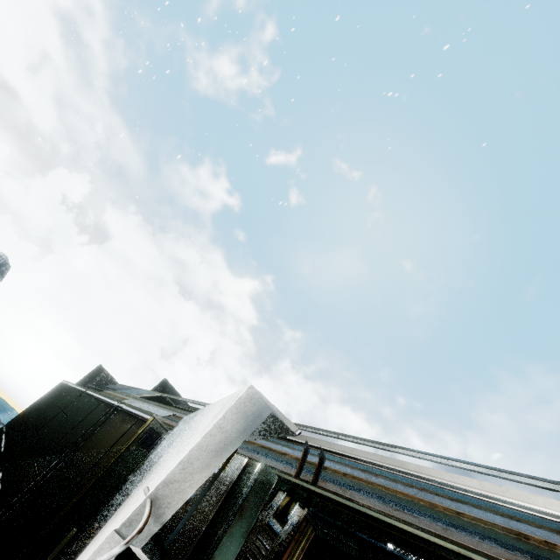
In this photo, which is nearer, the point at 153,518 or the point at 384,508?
the point at 153,518

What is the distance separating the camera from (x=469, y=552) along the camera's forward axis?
1.05m

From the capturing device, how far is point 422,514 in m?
1.42

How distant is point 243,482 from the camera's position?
177 cm

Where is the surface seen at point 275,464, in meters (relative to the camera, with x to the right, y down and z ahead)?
(-0.04, 1.38, 2.09)

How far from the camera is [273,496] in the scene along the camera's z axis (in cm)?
181

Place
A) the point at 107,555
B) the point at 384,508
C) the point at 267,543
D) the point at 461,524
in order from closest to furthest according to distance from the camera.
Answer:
the point at 107,555 → the point at 461,524 → the point at 384,508 → the point at 267,543

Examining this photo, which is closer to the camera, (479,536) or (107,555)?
(107,555)

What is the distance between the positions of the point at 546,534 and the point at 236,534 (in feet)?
4.93

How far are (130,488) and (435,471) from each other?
13.6 feet

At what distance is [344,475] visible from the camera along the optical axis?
189 cm

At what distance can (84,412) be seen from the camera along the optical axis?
14.5 feet

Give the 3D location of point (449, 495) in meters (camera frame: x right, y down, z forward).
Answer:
(0.97, 1.24, 1.61)

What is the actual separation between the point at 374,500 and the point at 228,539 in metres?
0.83

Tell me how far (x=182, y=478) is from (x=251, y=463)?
32.5 inches

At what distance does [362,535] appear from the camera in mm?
5641

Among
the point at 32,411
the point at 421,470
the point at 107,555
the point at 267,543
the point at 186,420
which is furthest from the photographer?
the point at 32,411

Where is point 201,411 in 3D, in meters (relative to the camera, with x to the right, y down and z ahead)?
(-0.50, 0.83, 1.77)

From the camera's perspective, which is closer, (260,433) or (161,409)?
(260,433)

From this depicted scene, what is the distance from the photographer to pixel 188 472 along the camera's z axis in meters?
1.18

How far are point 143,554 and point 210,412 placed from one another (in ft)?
1.88

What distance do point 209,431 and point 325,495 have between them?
825 mm

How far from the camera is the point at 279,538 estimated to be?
158cm
